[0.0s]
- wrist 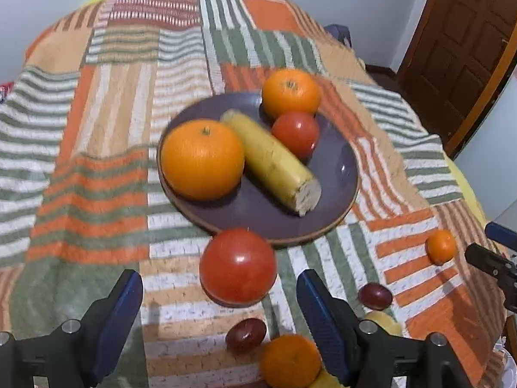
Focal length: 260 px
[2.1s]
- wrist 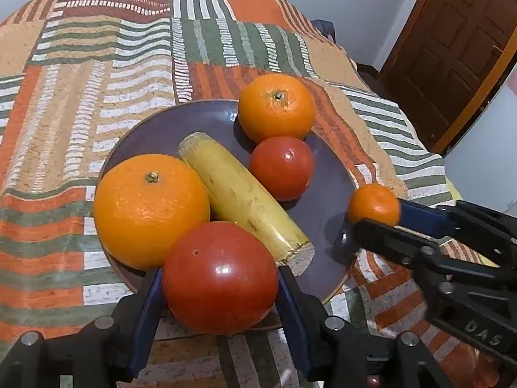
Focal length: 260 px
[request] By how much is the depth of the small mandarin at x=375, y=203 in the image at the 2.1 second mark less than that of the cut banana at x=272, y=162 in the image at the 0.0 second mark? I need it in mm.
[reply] 72 mm.
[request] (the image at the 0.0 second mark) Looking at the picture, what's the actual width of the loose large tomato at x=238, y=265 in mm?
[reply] Approx. 48 mm.
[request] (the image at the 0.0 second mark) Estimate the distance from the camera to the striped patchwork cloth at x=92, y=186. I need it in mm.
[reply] Approx. 223 mm.
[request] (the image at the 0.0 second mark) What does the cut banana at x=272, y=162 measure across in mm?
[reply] Approx. 36 mm.
